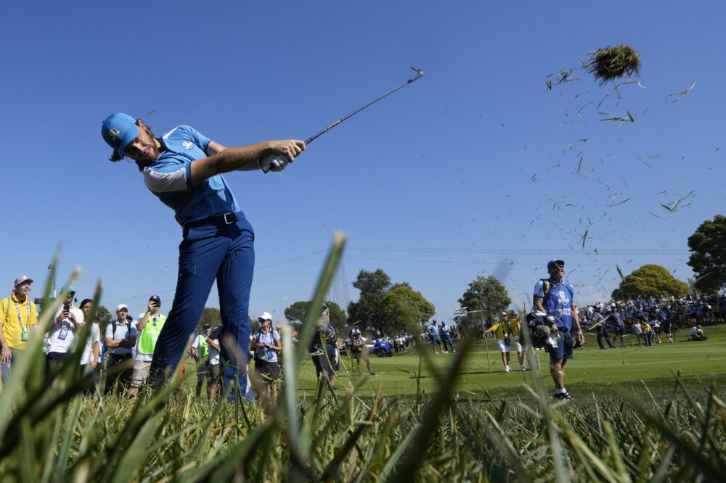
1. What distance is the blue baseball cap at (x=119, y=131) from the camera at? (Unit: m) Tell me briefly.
Maybe 3.67 m.
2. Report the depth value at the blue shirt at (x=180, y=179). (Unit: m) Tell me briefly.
Looks like 3.59 m.
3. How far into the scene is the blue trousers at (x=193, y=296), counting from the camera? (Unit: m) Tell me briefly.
Looks like 3.57 m.
